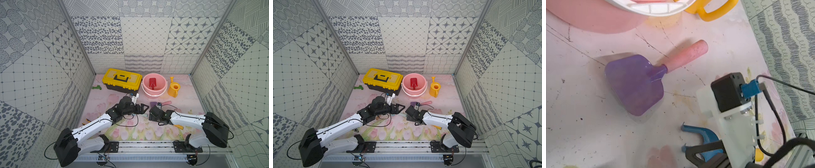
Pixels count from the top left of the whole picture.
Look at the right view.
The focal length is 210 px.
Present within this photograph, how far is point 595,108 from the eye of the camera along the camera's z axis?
26.4cm

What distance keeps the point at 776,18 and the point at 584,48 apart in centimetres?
56.9

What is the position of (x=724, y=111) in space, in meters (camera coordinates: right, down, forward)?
(0.043, 0.025, 0.197)

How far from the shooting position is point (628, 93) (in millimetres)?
281

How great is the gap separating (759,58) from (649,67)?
380mm

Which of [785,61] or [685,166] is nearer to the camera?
[685,166]

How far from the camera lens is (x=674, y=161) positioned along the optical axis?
30.6 centimetres

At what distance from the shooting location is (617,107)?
0.282 meters

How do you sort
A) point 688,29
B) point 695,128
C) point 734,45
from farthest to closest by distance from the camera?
1. point 734,45
2. point 688,29
3. point 695,128

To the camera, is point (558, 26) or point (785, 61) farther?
point (785, 61)

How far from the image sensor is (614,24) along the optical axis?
0.939 feet

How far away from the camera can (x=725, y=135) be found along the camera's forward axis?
0.647 feet

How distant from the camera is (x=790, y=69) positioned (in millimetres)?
636

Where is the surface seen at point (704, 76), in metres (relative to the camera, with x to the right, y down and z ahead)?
(0.049, -0.013, 0.411)

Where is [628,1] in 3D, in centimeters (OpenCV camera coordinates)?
(-4.7, -7.1, 20.6)

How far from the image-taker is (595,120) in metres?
0.260

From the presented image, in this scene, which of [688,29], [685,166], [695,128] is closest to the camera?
[685,166]

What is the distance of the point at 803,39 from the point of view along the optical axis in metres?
0.594

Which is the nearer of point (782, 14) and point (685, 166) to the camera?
point (685, 166)

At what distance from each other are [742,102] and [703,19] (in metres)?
0.282

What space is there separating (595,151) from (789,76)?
60.3 cm

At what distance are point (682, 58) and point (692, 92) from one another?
0.061m
